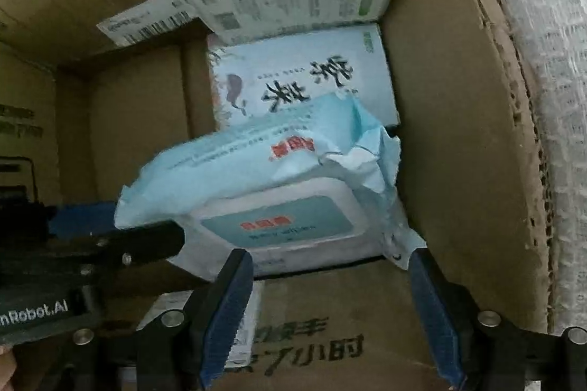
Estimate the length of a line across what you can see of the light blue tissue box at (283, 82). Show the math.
Real size ~ 11.1 cm
Edge pixels: (211, 88), (390, 75)
Apparent size = sqrt((390 - 211)**2 + (88 - 75)**2) = 179 px
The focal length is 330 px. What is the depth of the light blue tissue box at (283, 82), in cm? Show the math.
Distance = focal length * real size / apparent size = 330 * 11.1 / 179 = 20.5 cm
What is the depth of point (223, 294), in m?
0.09
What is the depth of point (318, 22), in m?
0.18
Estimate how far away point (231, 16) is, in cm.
15.5
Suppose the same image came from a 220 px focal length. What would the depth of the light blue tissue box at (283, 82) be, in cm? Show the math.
Distance = focal length * real size / apparent size = 220 * 11.1 / 179 = 13.6 cm
